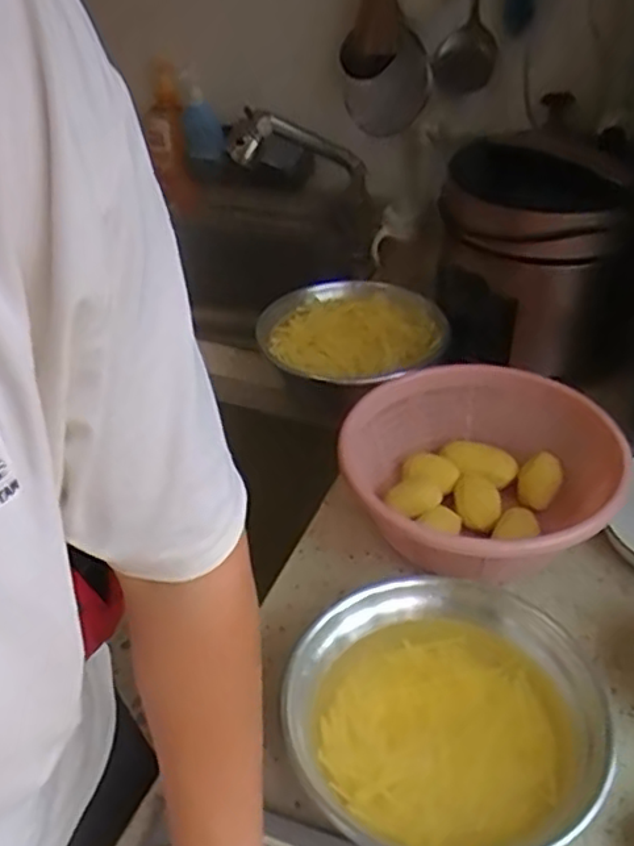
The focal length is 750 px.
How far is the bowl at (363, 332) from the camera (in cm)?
101.7
